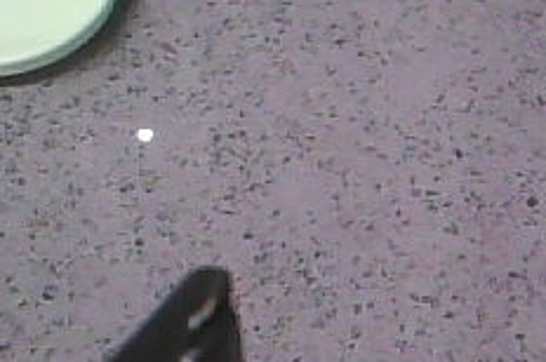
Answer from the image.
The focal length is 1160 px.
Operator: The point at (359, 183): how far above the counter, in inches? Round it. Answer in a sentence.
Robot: Its height is 0 inches.
